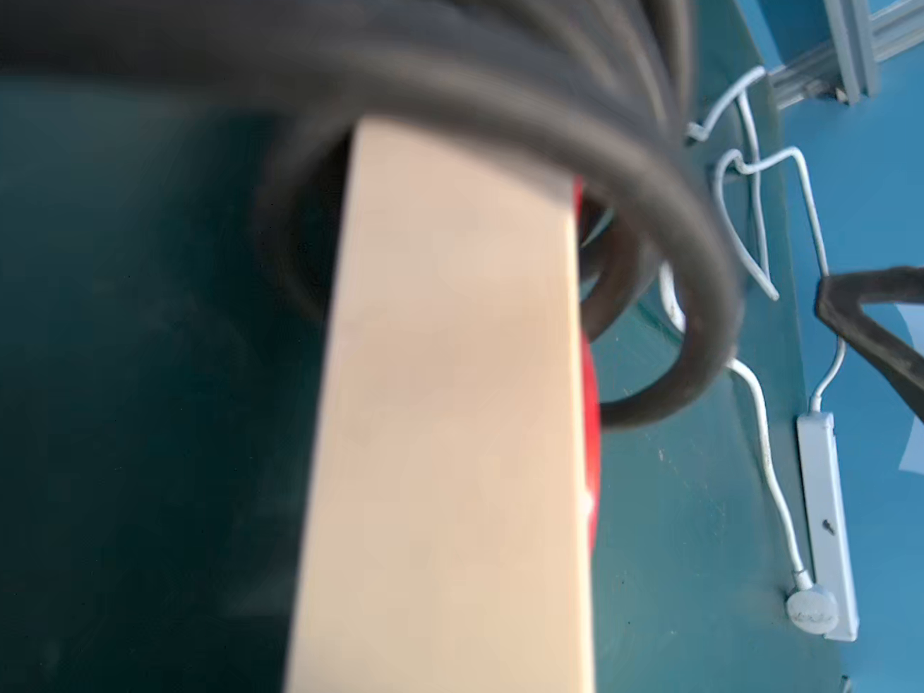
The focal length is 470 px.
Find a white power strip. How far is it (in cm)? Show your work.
Position in the image: (818, 452)
Endpoints: (813, 412), (841, 641)
Size in pixels = √((841 − 813)² + (641 − 412)²) = 231 px
Real size ≈ 22.5 cm
Distance = focal length × real size / size in pixels = 470 × 22.5 / 231 = 45.8 cm
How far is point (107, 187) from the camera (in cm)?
8.1
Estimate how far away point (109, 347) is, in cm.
7.9
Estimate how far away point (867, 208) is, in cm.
54.7
